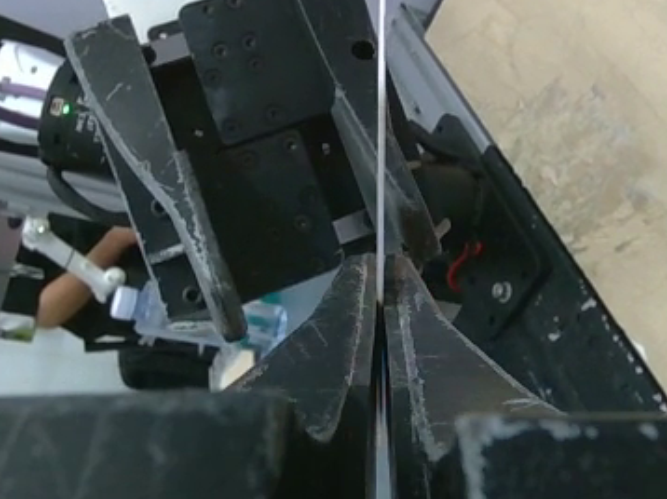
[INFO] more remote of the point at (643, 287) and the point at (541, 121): The point at (541, 121)
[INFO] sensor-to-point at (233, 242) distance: 24 cm
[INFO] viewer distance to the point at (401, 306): 11 cm
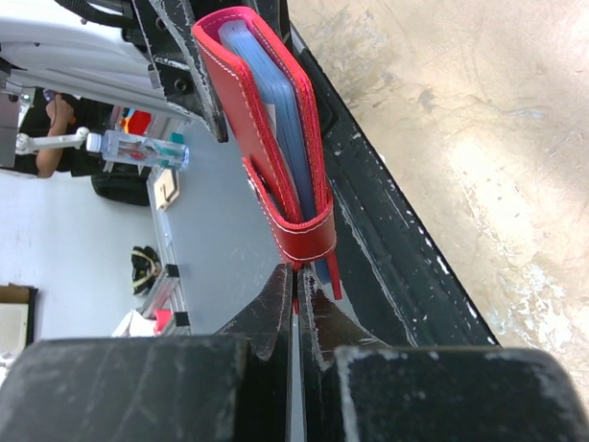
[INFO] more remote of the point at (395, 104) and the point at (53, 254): The point at (53, 254)
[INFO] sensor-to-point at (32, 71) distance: 61 cm
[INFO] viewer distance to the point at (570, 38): 25 cm
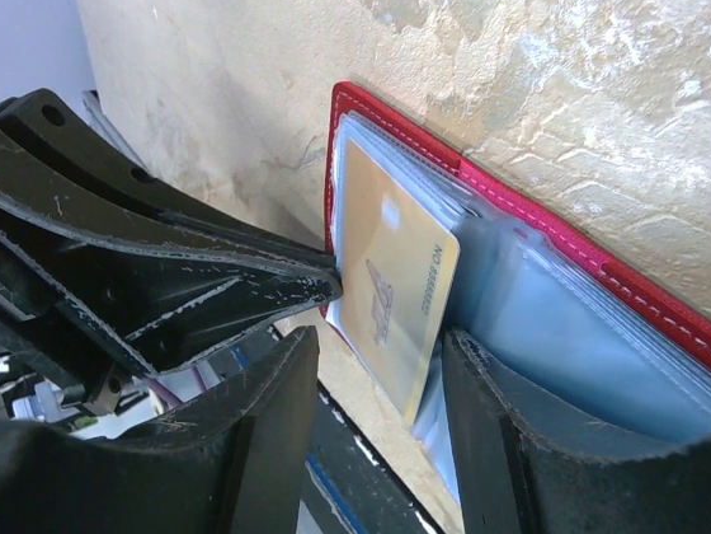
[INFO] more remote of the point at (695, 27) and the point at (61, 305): The point at (61, 305)
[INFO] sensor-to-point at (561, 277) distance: 10 cm
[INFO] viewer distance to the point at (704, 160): 8 cm
